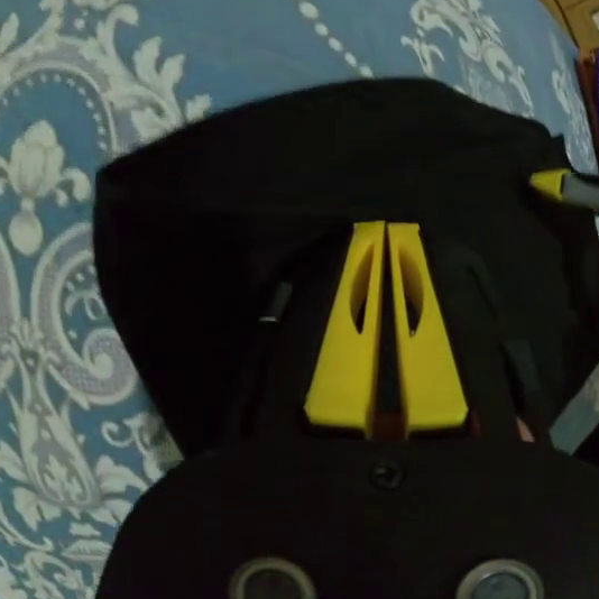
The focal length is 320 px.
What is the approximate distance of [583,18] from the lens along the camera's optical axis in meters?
0.777

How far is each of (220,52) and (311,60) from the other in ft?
0.213

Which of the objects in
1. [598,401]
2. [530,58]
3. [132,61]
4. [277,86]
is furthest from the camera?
[598,401]

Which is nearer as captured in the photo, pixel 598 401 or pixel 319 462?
pixel 319 462

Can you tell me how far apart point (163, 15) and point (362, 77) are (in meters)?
0.152

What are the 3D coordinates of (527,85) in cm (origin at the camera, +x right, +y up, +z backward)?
(33.0, 31.6, -31.3)

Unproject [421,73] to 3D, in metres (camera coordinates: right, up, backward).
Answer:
(0.101, 0.203, -0.221)

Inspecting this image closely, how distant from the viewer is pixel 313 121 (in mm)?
177

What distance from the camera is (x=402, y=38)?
8.32 inches

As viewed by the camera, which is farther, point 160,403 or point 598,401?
point 598,401

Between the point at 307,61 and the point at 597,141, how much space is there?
2.433 feet

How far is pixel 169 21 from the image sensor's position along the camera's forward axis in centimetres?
14.1

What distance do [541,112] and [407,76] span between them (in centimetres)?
31.5

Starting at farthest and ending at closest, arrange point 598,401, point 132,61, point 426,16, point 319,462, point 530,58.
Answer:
point 598,401
point 530,58
point 426,16
point 132,61
point 319,462

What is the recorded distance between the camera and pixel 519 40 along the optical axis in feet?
1.019

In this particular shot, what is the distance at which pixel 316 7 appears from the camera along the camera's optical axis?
0.176 meters

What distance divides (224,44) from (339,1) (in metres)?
0.116

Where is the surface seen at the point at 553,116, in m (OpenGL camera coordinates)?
(0.418, 0.302, -0.351)

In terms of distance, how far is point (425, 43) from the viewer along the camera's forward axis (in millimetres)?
223

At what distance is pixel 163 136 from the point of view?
14.8 cm

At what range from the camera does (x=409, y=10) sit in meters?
0.213

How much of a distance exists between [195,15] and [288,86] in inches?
3.18
